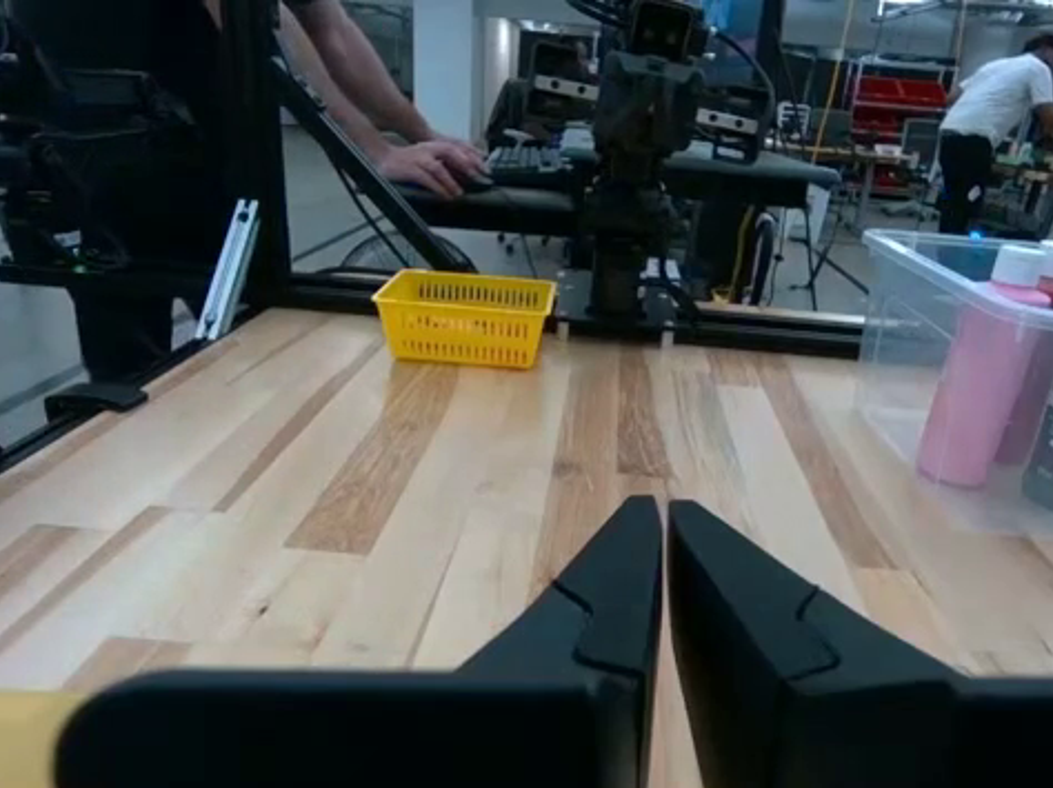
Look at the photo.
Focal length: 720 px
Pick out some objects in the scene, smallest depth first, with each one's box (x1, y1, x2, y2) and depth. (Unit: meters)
1. pink bottle: [917, 244, 1051, 488]; 0.424 m
2. yellow plastic basket: [373, 271, 555, 368]; 0.620 m

